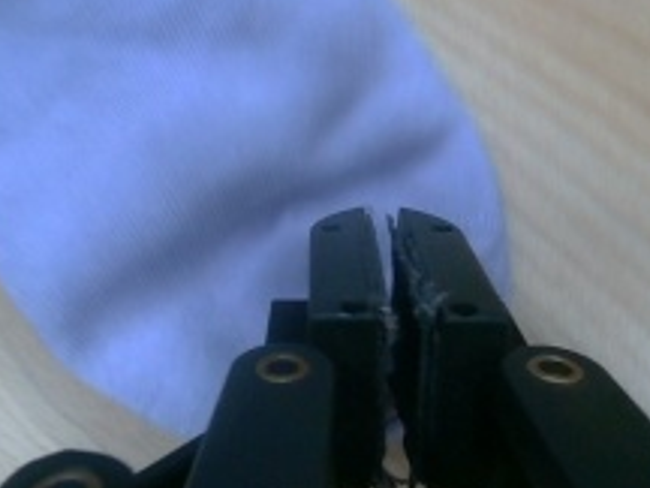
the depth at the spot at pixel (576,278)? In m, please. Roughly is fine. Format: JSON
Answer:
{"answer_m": 0.12}
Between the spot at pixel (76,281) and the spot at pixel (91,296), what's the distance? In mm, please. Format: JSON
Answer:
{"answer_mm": 3}
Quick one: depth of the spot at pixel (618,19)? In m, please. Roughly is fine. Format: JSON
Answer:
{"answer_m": 0.15}
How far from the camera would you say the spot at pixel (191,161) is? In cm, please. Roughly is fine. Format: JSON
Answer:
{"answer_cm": 11}
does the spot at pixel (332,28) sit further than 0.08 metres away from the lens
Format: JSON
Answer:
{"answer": true}
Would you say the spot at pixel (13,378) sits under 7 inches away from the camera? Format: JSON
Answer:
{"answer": true}
